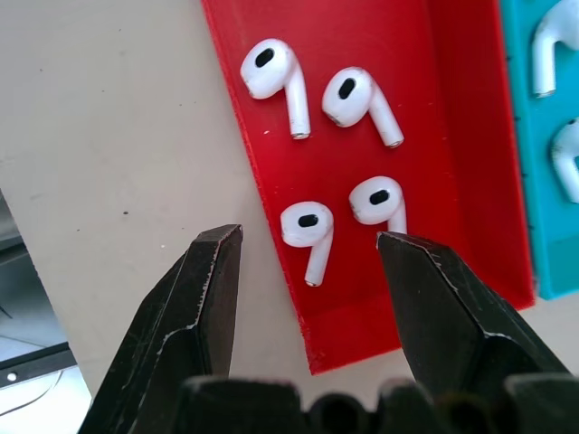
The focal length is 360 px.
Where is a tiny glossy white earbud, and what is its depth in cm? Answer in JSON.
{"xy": [353, 94], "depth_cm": 10.9}
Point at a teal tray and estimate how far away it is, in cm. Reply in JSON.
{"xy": [539, 117], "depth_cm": 11.9}
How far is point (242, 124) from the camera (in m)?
0.114
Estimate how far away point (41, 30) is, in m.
0.106
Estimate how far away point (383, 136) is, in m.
0.118
